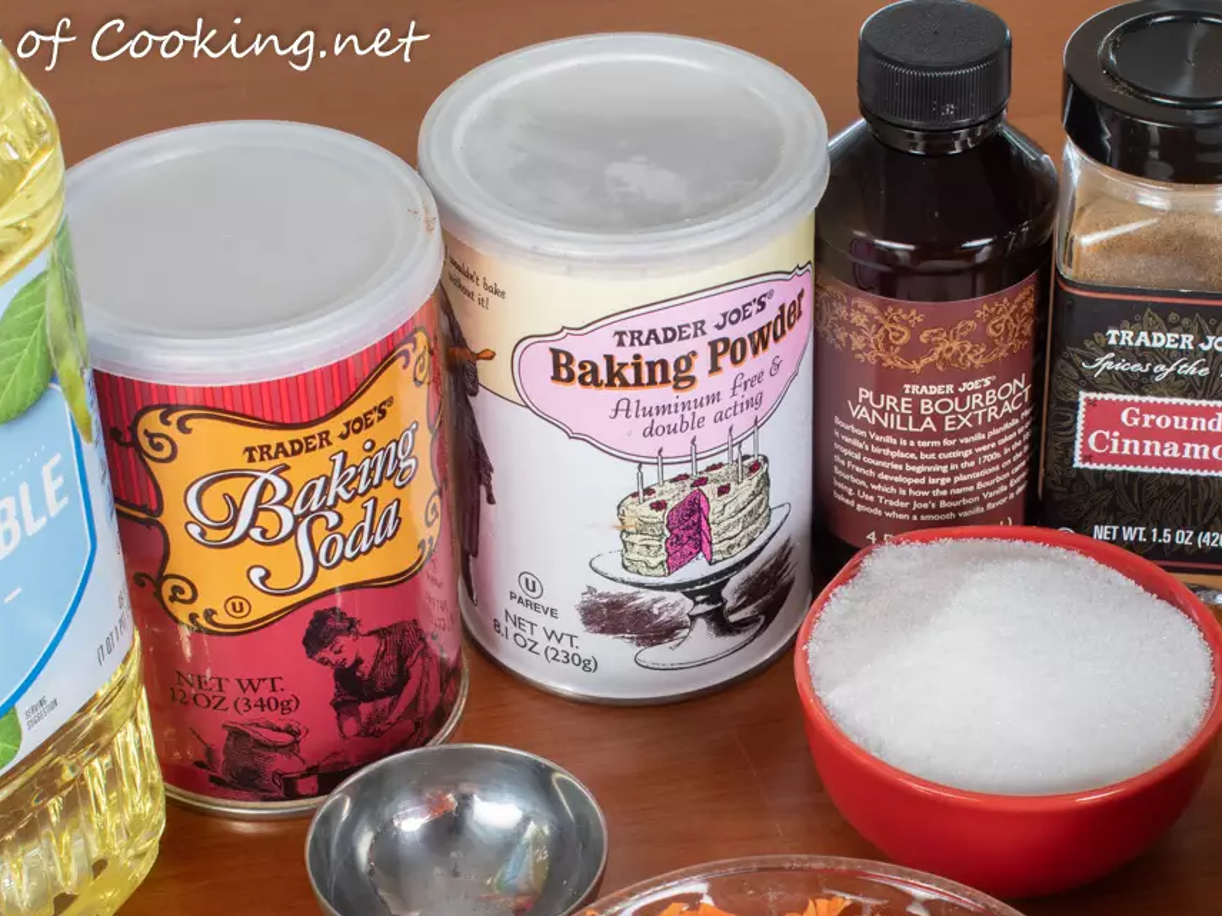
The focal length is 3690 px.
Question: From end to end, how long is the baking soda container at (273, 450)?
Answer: Measured along its longest side, the baking soda container at (273, 450) is about 5.0 in.

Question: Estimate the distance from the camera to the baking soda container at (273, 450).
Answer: The camera is separated from the baking soda container at (273, 450) by 26.3 in.

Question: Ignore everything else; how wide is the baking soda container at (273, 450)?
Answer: A grasp on the baking soda container at (273, 450) requires a jaw opening of about 2.4 in.

